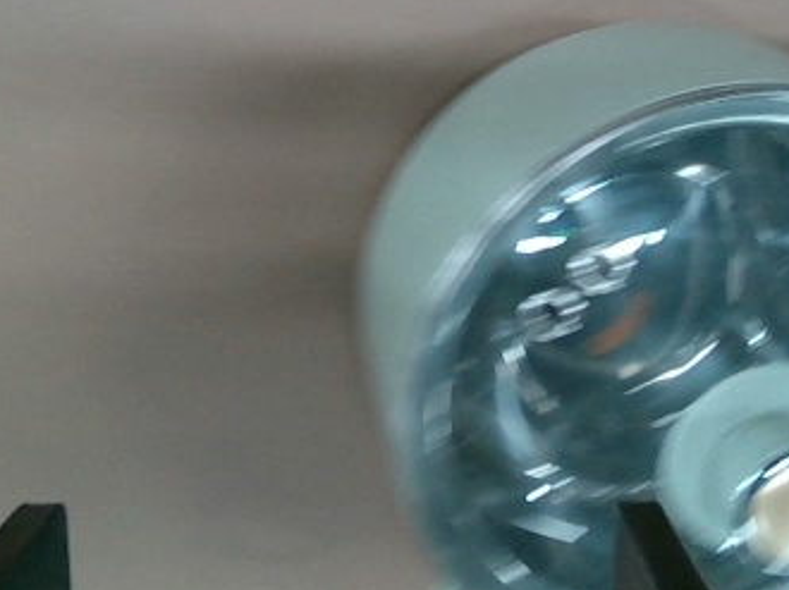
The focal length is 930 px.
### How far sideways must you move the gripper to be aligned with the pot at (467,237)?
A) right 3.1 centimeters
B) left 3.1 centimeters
A

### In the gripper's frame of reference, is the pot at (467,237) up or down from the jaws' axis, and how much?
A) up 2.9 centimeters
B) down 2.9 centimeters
A

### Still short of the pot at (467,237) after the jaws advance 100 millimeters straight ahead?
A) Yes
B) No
A

